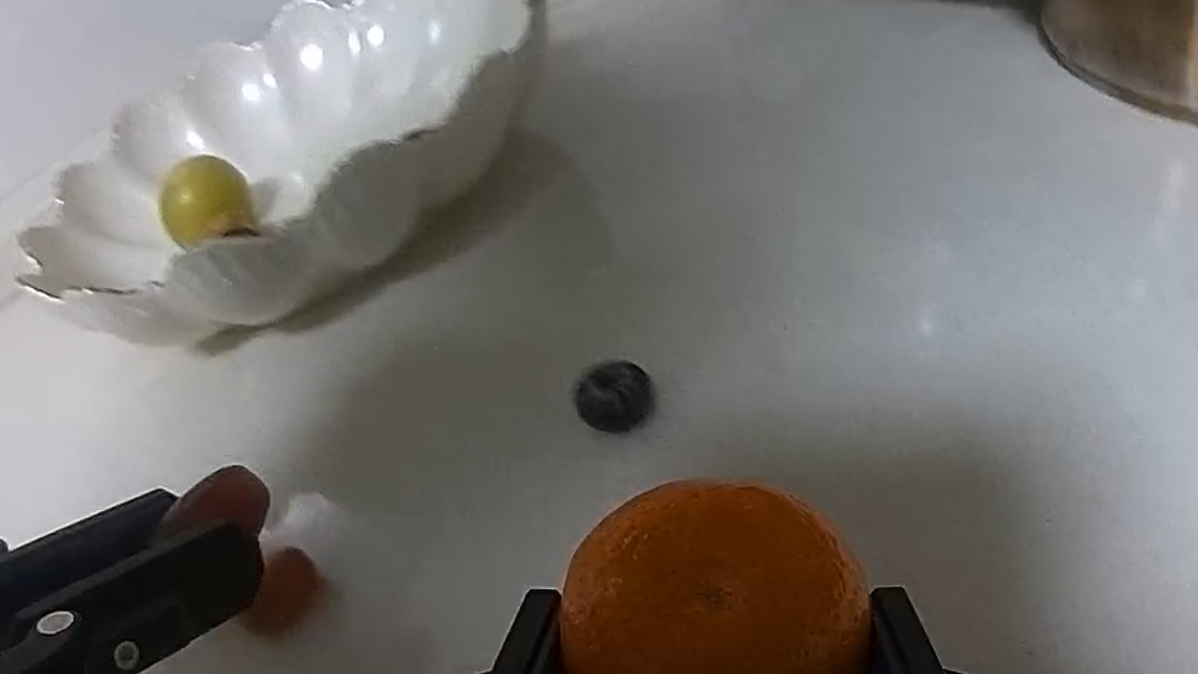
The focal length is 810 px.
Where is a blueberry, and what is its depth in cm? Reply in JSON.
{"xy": [612, 393], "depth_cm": 22.7}
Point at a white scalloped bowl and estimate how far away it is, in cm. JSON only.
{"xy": [373, 110], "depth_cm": 41.0}
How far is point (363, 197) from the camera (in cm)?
24.8
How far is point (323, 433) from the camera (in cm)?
25.5
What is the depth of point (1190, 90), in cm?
29.2
